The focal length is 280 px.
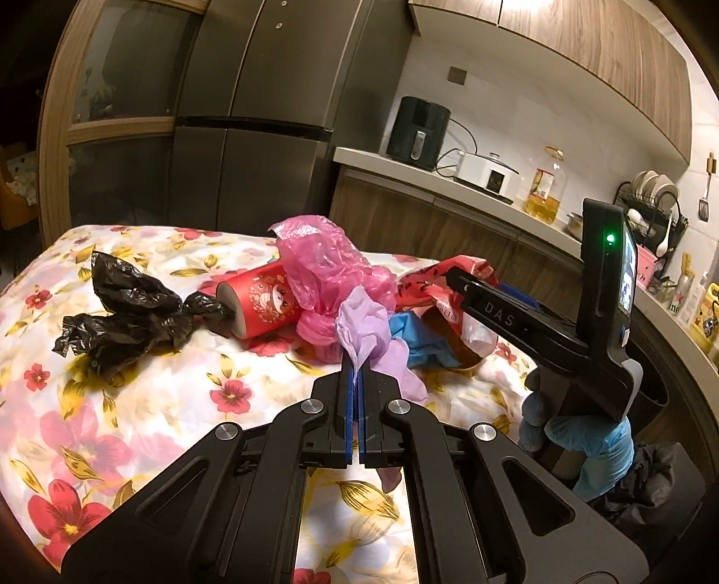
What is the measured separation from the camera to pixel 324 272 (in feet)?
0.665

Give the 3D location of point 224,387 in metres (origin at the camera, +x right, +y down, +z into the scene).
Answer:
(-0.094, 0.073, 0.171)

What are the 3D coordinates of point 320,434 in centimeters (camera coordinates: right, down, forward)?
(-1.1, 4.5, 7.3)

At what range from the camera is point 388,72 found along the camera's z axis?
2.936ft

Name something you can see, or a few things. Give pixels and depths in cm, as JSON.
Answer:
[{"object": "blue scrap", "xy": [409, 332], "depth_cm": 22.3}, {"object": "lilac tissue", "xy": [364, 327], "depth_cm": 12.9}, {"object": "red tube", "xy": [260, 306], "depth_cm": 20.2}]

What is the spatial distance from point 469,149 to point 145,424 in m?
1.415

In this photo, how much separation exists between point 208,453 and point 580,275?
3.399ft

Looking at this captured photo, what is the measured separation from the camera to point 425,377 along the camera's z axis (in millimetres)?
233

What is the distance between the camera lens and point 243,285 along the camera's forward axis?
0.202m

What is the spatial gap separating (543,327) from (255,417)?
181 mm

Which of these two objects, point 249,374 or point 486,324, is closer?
point 486,324

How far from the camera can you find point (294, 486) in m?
0.050

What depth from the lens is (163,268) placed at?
266mm

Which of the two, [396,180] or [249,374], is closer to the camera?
[249,374]

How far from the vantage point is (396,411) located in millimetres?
77

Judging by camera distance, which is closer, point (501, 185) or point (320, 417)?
point (320, 417)

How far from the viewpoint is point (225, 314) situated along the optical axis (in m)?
0.207

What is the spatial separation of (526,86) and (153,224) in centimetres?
193.5
